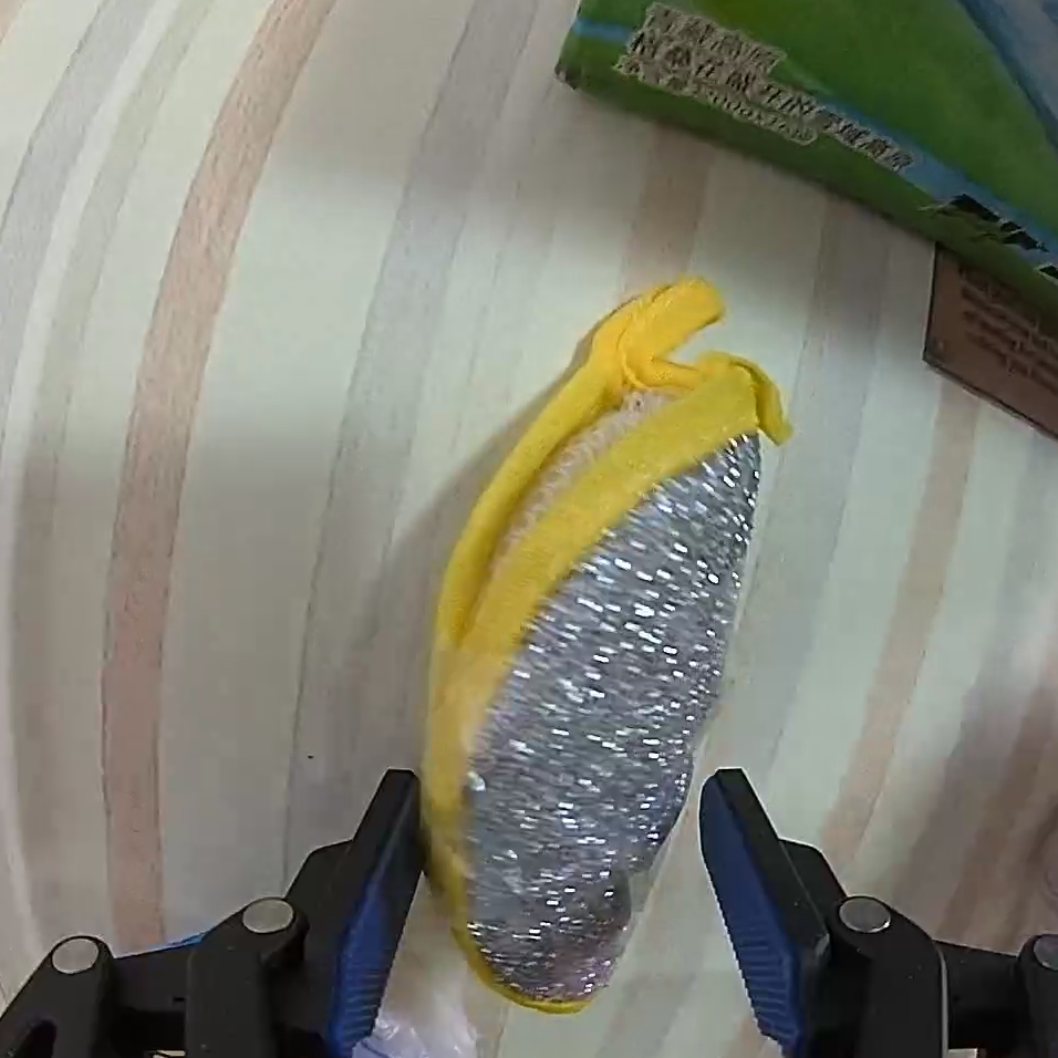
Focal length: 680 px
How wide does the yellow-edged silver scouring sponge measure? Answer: 0.044 meters
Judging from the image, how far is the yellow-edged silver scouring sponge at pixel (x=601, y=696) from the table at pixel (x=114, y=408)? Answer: 0.087 meters
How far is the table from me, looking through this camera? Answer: 0.087 meters
